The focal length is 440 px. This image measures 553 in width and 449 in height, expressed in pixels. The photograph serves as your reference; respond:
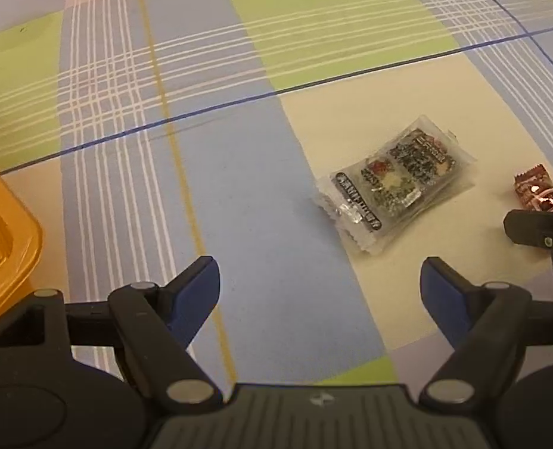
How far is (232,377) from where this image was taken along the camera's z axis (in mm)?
198

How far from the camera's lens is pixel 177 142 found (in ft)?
0.861

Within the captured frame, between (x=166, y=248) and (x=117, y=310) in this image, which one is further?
(x=166, y=248)

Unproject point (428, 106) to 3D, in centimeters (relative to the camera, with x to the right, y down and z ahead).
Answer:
(9.8, -7.5, 26.9)

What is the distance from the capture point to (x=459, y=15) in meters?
0.314

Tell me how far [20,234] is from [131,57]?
0.189 metres

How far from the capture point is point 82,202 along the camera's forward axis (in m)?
0.246

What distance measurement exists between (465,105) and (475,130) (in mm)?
22

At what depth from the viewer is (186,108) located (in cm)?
27.5

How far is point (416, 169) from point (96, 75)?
9.16 inches

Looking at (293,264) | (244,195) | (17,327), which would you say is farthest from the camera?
(244,195)

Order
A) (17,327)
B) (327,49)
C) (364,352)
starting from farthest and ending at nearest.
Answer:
(327,49), (364,352), (17,327)

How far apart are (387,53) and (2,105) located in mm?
293

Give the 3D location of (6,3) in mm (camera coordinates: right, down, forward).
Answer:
(-291, -213, 360)

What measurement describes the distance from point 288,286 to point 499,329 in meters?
0.145

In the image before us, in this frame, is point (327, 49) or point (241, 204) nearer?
point (241, 204)

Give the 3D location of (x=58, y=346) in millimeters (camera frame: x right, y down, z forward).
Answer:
(-41, 24, 75)

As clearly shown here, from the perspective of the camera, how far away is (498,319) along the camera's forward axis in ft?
0.265

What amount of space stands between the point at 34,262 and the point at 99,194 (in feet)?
0.312

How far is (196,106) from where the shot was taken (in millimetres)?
276

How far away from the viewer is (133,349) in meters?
0.078

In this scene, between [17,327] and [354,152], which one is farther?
[354,152]

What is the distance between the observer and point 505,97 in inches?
10.64
